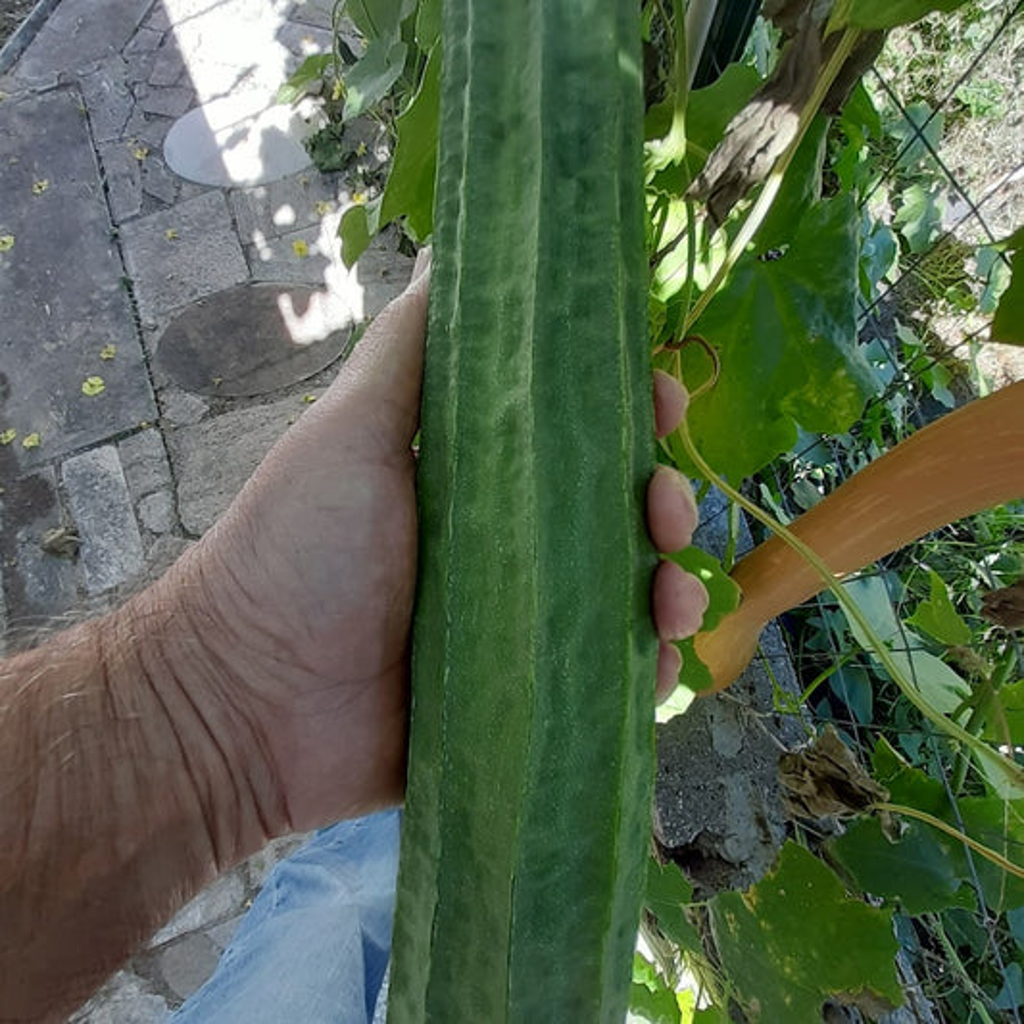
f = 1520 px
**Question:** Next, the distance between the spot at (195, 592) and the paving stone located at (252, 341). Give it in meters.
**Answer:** 1.10

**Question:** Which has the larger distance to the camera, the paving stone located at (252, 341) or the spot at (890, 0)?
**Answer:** paving stone located at (252, 341)

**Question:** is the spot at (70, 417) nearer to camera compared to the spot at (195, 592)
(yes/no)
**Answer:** no

